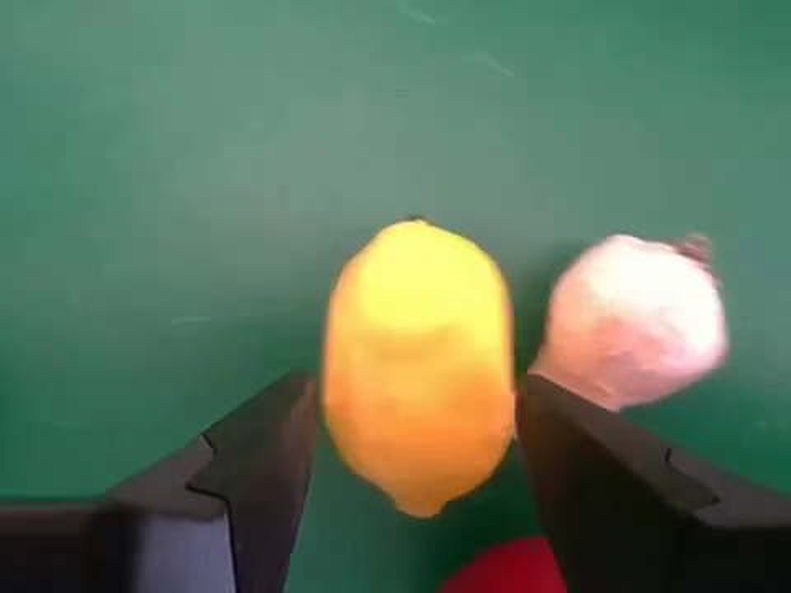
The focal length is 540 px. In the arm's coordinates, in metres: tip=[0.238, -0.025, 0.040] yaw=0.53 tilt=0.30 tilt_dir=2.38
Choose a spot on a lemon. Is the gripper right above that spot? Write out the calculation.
Lemon: at (417, 363)
Where the gripper would land: (422, 390)
Offset right in the image ~ -0.001 m
Offset up in the image ~ 0.005 m
Image right, in the arm's axes = (cos(yaw), sin(yaw)) = (cos(0.53), sin(0.53)) = (0.863, 0.506)
Image up, in the arm's axes = (-sin(yaw), cos(yaw)) = (-0.506, 0.863)
Move = offset right * image right + offset up * image up = -0.001 * (0.863, 0.506) + 0.005 * (-0.506, 0.863) = (-0.003, 0.004) m
Goal = tip + move = (0.238, -0.025) + (-0.003, 0.004) = (0.235, -0.021) m
Length of the move = sqrt((-0.003)**2 + 0.004**2) = 0.005 m
Lined up (within 0.02 m)? 0.005 < 0.02, so yes
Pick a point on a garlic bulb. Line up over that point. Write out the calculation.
Garlic bulb: at (636, 322)
Where the gripper would land: (422, 390)
Offset right in the image ~ 0.048 m
Offset up in the image ~ 0.013 m
Image right, in the arm's axes = (cos(yaw), sin(yaw)) = (cos(0.53), sin(0.53)) = (0.863, 0.506)
Image up, in the arm's axes = (-sin(yaw), cos(yaw)) = (-0.506, 0.863)
Move = offset right * image right + offset up * image up = 0.048 * (0.863, 0.506) + 0.013 * (-0.506, 0.863) = (0.035, 0.036) m
Goal = tip + move = (0.238, -0.025) + (0.035, 0.036) = (0.273, 0.011) m
Length of the move = sqrt(0.035**2 + 0.036**2) = 0.050 m
Lined up before moving (within 0.02 m)? 0.050 >= 0.02, so no
